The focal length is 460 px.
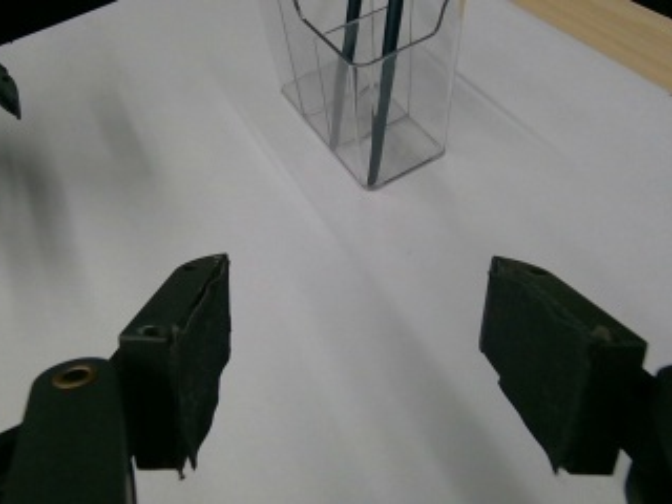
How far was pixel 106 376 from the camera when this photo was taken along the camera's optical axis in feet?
0.206

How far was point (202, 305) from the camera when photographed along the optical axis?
0.077 meters

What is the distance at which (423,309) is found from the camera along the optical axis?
0.232 m

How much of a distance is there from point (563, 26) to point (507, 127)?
0.537 feet

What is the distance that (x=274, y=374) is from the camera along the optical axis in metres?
0.222

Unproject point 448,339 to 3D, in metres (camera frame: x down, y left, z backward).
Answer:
(0.042, -0.054, -0.222)

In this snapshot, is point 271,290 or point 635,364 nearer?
point 635,364

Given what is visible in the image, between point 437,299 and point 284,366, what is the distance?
84 millimetres

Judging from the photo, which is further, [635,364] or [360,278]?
[360,278]

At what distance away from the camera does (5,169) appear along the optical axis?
33.2cm

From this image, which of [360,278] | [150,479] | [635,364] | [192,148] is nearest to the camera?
[635,364]

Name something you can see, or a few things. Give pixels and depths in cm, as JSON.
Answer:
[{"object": "sticks", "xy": [383, 85], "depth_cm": 21.8}]

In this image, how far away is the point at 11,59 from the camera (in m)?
0.409

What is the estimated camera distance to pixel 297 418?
20.9cm

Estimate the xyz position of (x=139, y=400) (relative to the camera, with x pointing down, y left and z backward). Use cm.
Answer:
(2.2, 2.9, -6.7)

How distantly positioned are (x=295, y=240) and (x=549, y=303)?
0.196 metres

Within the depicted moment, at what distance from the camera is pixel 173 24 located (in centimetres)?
41.2

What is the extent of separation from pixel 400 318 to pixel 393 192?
0.082 m
